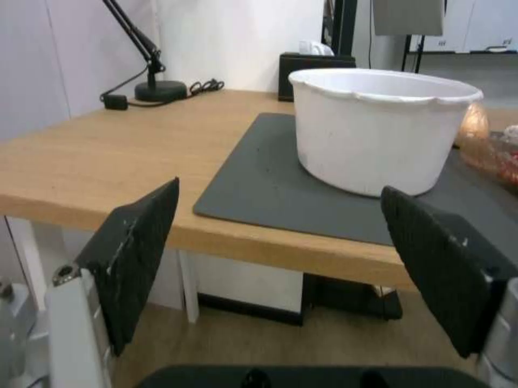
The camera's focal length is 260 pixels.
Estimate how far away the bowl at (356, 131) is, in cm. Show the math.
Real span ≈ 18.2 cm
Edge pixels: (296, 126), (454, 139)
Apparent span = √((454 - 296)² + (139 - 126)²) = 159 px
Depth = focal length · real span / apparent span = 260 · 18.2 / 159 = 29.8 cm
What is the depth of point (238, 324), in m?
1.17
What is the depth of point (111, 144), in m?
0.46
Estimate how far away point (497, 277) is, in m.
0.07
